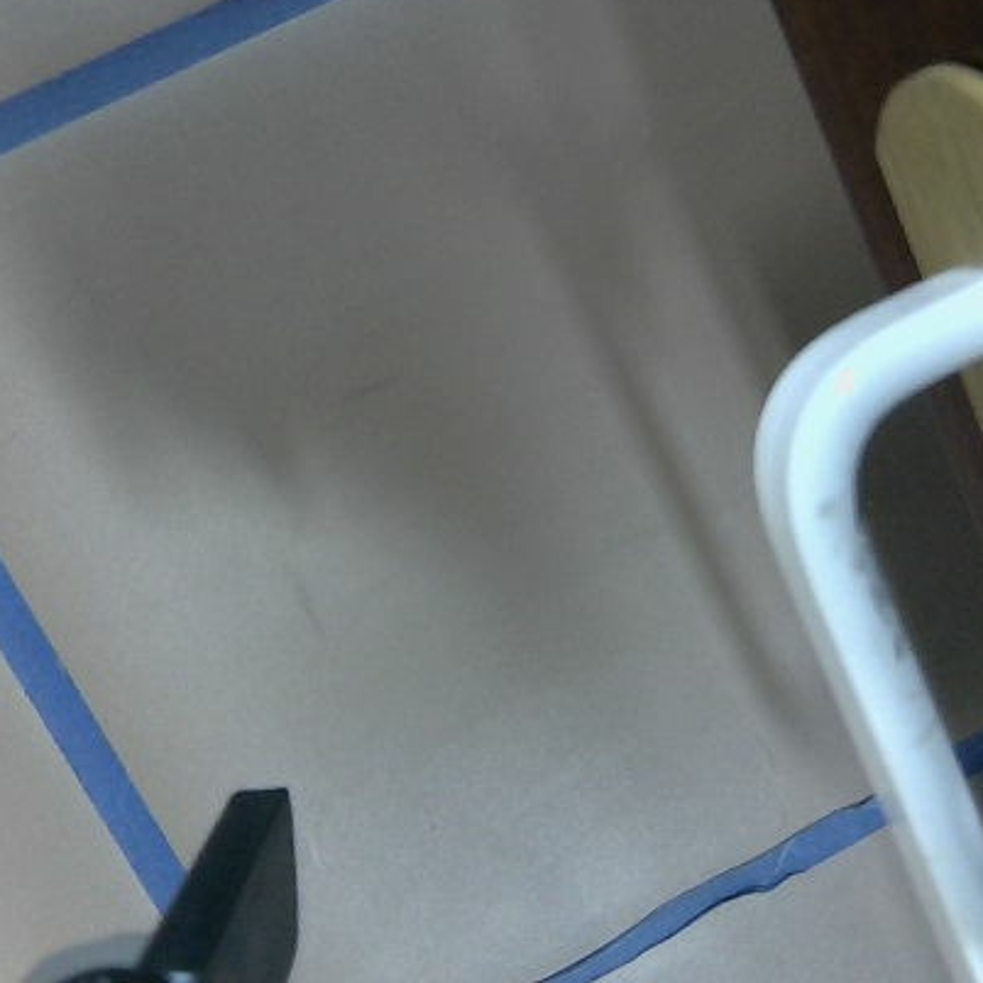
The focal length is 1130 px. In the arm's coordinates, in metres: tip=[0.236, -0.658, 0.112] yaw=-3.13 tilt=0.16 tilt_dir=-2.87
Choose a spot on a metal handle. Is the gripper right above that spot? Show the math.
Metal handle: at (859, 546)
Where the gripper would land: (527, 605)
Error right in the picture ≈ 0.017 m
Error up in the picture ≈ 0.045 m
Picture right, in the arm's axes = (cos(yaw), sin(yaw)) = (cos(-3.13), sin(-3.13)) = (-1.000, -0.012)
Picture up, in the arm's axes = (-sin(yaw), cos(yaw)) = (0.012, -1.000)
Move = error right · picture right + error up · picture up = 0.017 · (-1.000, -0.012) + 0.045 · (0.012, -1.000) = (-0.016, -0.045) m
Goal = tip + move = (0.236, -0.658) + (-0.016, -0.045) = (0.220, -0.703) m
Length of the move = √((-0.016)² + (-0.045)²) = 0.048 m
Lined up (within 0.02 m)? 0.048 ≥ 0.02, so no
